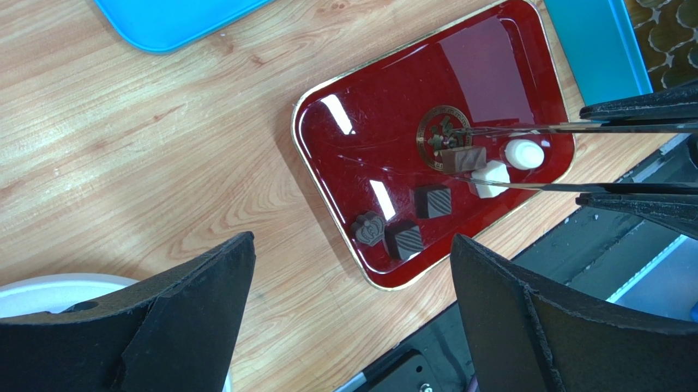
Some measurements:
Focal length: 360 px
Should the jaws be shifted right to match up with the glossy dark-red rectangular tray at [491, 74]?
Yes
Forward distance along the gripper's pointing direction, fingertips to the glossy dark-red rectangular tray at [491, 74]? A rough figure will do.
8 inches
